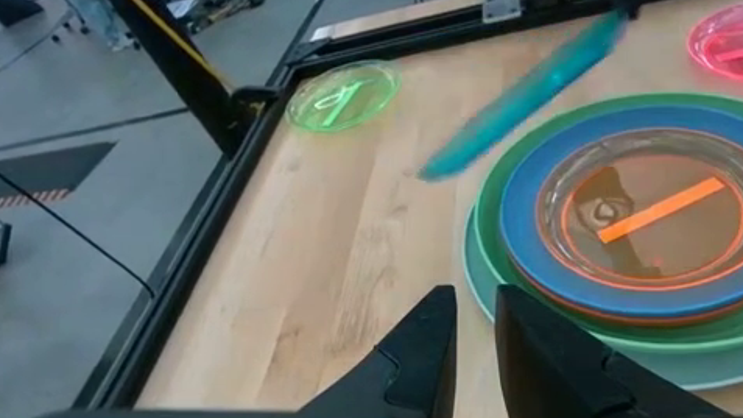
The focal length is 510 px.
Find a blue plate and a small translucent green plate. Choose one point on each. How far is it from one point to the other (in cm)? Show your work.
Blue plate: at (670, 303), depth ≈ 28.8 cm
Small translucent green plate: at (338, 100), depth ≈ 66.2 cm
Gap in the image plane ≈ 33.3 cm
Depth gap = 66.2 − 28.8 = 37.4 cm
Straight-line distance = √(gap in the image plane² + depth gap²) = √(33.3² + 37.4²) = 50.1 cm
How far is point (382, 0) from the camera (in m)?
3.47
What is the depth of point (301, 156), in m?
0.60
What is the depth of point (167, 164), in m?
2.66
